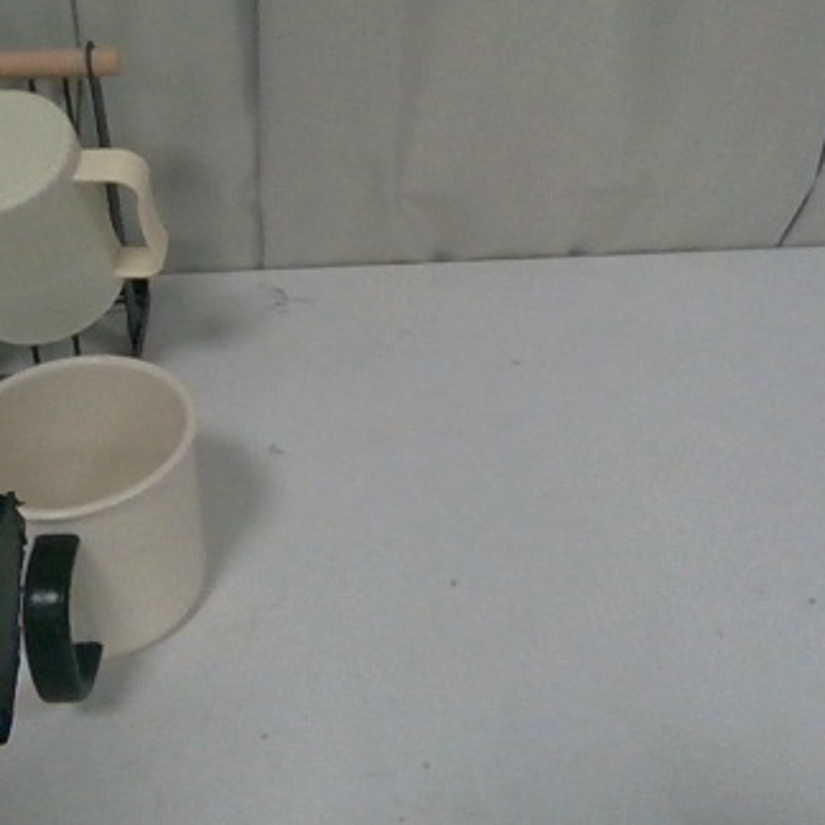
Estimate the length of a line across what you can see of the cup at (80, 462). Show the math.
True size ≈ 11.9 cm
Endpoints: (40, 364), (152, 640)
Size in pixels = √((152 − 40)² + (640 − 364)²) = 298 px
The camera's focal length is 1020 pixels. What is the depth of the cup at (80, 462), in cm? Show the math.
Distance = focal length × true size / size in pixels = 1020 × 11.9 / 298 = 40.7 cm
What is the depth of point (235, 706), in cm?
37.9
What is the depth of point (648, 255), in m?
0.658
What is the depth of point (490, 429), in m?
0.514
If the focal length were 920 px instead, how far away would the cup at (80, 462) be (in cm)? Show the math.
Distance = focal length × true size / size in pixels = 920 × 11.9 / 298 = 36.7 cm
